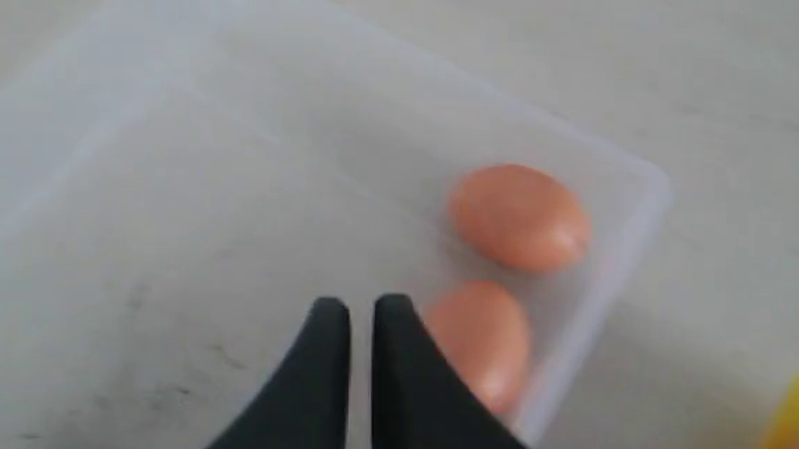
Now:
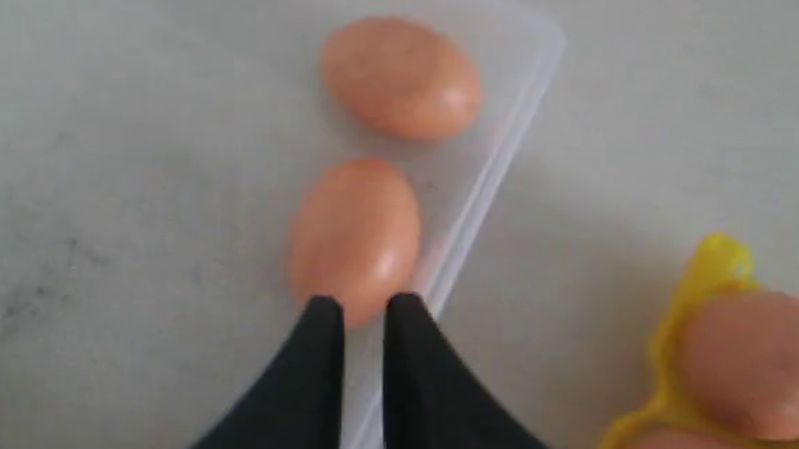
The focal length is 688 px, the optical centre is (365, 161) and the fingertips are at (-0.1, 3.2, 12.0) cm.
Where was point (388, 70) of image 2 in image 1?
[507, 208]
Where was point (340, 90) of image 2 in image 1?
[464, 225]
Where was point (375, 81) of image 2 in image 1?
[495, 218]
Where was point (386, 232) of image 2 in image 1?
[498, 342]
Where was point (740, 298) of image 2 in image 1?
out of view
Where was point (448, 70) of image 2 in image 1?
[561, 210]
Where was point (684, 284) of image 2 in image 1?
[782, 416]
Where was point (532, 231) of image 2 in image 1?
[635, 366]
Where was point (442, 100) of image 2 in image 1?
[555, 235]
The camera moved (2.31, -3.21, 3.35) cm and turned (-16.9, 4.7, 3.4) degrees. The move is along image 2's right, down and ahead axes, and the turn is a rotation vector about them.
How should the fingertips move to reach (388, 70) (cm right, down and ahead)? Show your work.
Match in image 1: (507, 208)
Lens distortion: small
Without the rotation = (507, 208) rotated by (16.9, -4.7, -3.4) degrees = (448, -4)
Parallax in y = -4 − 70 = -74 px
Pixels from centre = -4 − 161 = -165 px
Depth = (focal length × move down − pixels from centre × move ahead) ÷ parallax = (688 × (-3.21) − (-165) × 3.35) ÷ (-74) = (-2208.48 − (-552.75)) ÷ (-74) = -1655.73 ÷ (-74) = 22.4 cm
Right of the camera = (x − centre x) × depth ÷ focal length = (388 − 365) × 22.4 ÷ 688 = 0.7 cm
Down from the camera = (y − centre y) × depth ÷ focal length = (70 − 161) × 22.4 ÷ 688 = -3.0 cm
From the fingertips = (right, down, depth) − fingertips = (0.7, -3.0, 22.4) − (-0.1, 3.2, 12.0) = (0.8, -6.2, 10.4) cm
Between the fingers? no
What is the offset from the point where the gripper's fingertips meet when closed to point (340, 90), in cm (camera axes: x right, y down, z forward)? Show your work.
Match in image 1: (464, 225)
Lens distortion: small
Without the rotation = (464, 225) rotated by (16.9, -4.7, -3.4) degrees = (405, 16)
Parallax in y = 16 − 90 = -74 px
Pixels from centre = 16 − 161 = -145 px
Depth = (focal length × move down − pixels from centre × move ahead) ÷ parallax = (688 × (-3.21) − (-145) × 3.35) ÷ (-74) = (-2208.48 − (-485.75)) ÷ (-74) = -1722.73 ÷ (-74) = 23.3 cm
Right of the camera = (x − centre x) × depth ÷ focal length = (340 − 365) × 23.3 ÷ 688 = -0.8 cm
Down from the camera = (y − centre y) × depth ÷ focal length = (90 − 161) × 23.3 ÷ 688 = -2.4 cm
From the fingertips = (right, down, depth) − fingertips = (-0.8, -2.4, 23.3) − (-0.1, 3.2, 12.0) = (-0.7, -5.6, 11.3) cm
Between the fingers? no
